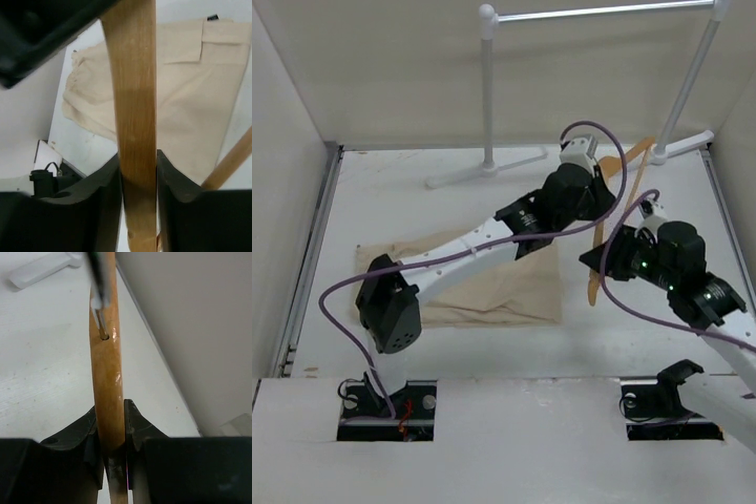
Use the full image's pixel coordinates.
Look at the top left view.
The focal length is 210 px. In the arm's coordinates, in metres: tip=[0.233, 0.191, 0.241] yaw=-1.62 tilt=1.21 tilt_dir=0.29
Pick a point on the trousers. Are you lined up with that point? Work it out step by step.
Trousers: at (199, 84)
Going straight down, the gripper lands at: (241, 161)
Offset right in the picture ≈ -0.054 m
Offset up in the picture ≈ 0.134 m
Picture right, in the arm's axes = (cos(yaw), sin(yaw)) = (cos(-1.62), sin(-1.62)) = (-0.049, -0.999)
Picture up, in the arm's axes = (-sin(yaw), cos(yaw)) = (0.999, -0.049)
Move = offset right × picture right + offset up × picture up = -0.054 × (-0.049, -0.999) + 0.134 × (0.999, -0.049) = (0.137, 0.047) m
Target = tip + move = (0.233, 0.191) + (0.137, 0.047) = (0.370, 0.238) m
Distance to move = √(0.137² + 0.047²) = 0.145 m
Lined up (within 0.02 m)? 0.145 ≥ 0.02, so no
